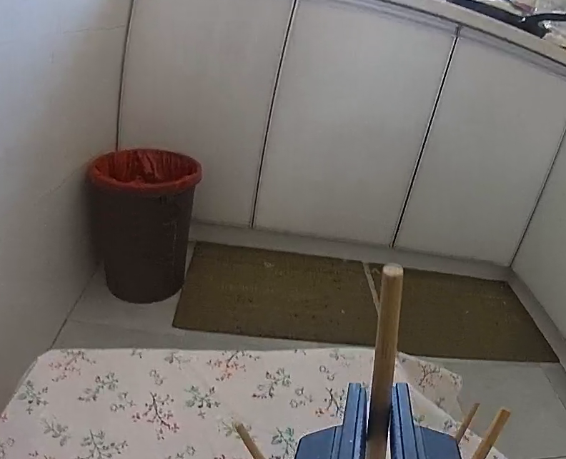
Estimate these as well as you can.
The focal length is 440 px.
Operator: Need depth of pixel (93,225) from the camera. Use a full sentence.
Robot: The distance between the lens and pixel (93,225) is 104.5 centimeters.
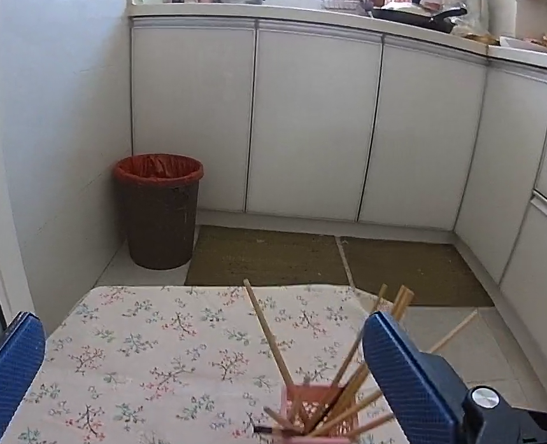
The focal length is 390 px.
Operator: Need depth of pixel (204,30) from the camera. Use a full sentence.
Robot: The distance between the lens and pixel (204,30) is 109.5 centimeters.
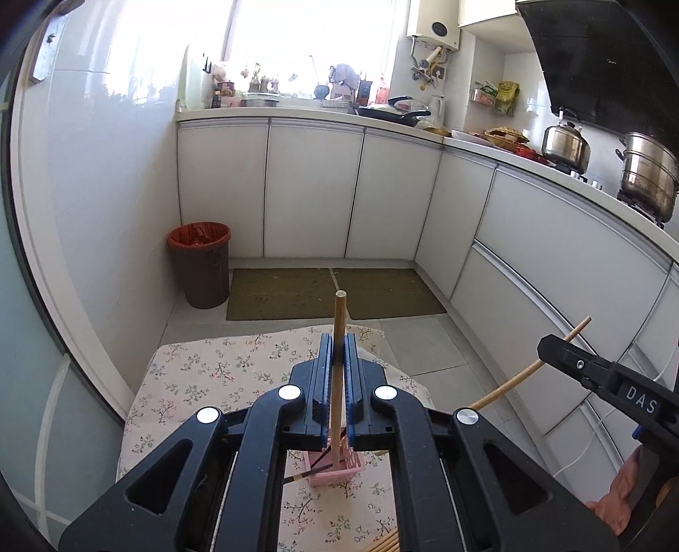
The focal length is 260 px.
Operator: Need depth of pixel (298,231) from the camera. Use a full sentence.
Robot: The distance between the lens and pixel (298,231) is 120.4 centimeters.
